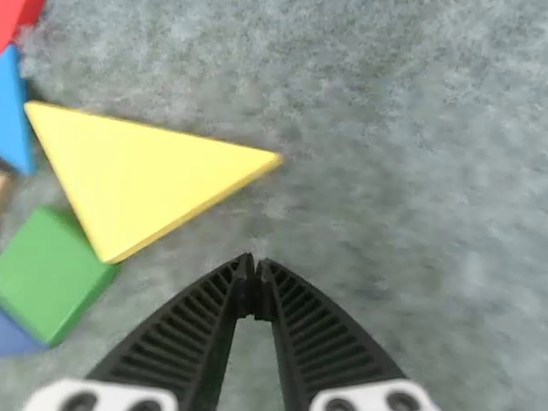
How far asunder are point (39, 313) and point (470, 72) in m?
0.17

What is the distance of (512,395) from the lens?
12.3cm

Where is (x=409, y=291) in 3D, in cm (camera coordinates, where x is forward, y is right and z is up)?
(13.0, 4.5, -2.9)

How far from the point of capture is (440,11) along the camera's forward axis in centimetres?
13.9

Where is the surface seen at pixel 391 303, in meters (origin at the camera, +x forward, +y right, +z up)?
(0.131, 0.039, -0.033)

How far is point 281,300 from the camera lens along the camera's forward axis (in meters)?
0.11

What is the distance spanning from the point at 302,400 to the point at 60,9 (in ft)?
0.54

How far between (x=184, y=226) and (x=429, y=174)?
88mm

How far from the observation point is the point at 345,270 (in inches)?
5.26

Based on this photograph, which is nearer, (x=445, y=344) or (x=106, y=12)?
(x=445, y=344)

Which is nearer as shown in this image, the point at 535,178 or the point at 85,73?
the point at 535,178

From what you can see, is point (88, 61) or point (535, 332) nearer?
point (535, 332)

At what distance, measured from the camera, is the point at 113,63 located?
150 millimetres

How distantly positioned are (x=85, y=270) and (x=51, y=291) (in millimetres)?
13

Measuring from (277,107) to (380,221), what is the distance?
0.06 meters

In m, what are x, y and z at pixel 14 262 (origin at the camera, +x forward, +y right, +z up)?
(0.139, -0.090, -0.020)

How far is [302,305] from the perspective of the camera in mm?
108

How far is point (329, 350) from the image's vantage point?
0.293 ft

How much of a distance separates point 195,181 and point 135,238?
2.8cm

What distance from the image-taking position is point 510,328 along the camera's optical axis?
125 millimetres

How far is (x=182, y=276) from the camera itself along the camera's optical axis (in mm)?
140
